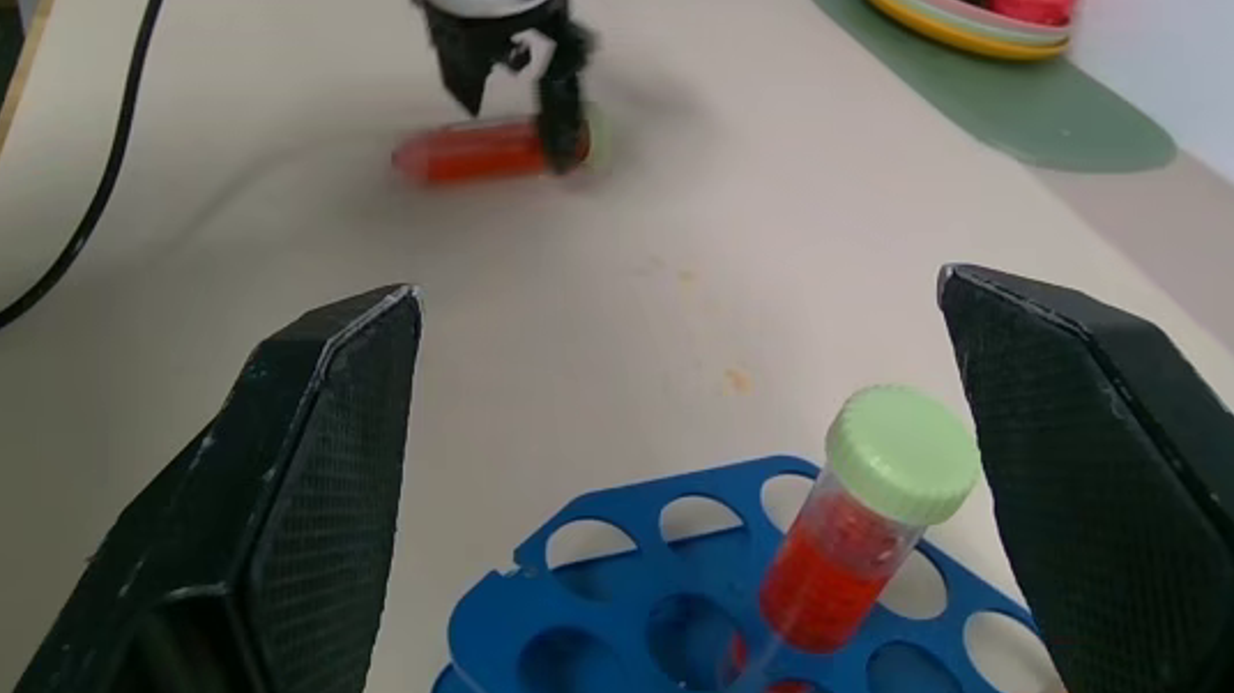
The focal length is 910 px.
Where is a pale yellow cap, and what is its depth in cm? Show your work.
Pixel: (905, 457)
Edge pixels: (840, 412), (965, 495)
Apparent size = sqrt((965 - 840)**2 + (495 - 412)**2) = 150 px
Real size ~ 3.2 cm
Distance = focal length * real size / apparent size = 910 * 3.2 / 150 = 19.4 cm
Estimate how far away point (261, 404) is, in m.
0.070
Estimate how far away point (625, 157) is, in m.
0.502
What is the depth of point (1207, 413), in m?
0.067
